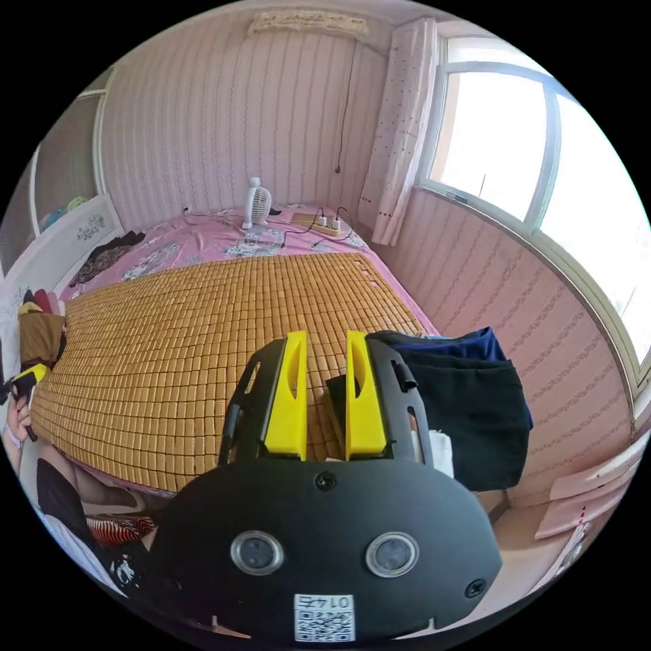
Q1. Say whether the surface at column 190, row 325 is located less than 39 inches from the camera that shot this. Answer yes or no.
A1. yes

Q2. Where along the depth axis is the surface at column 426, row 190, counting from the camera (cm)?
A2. 107.6

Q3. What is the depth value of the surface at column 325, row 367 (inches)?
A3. 18.7

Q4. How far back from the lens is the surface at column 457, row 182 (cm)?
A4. 93.5

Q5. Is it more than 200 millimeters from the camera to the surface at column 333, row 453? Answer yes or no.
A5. yes

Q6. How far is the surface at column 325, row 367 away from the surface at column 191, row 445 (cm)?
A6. 36.0

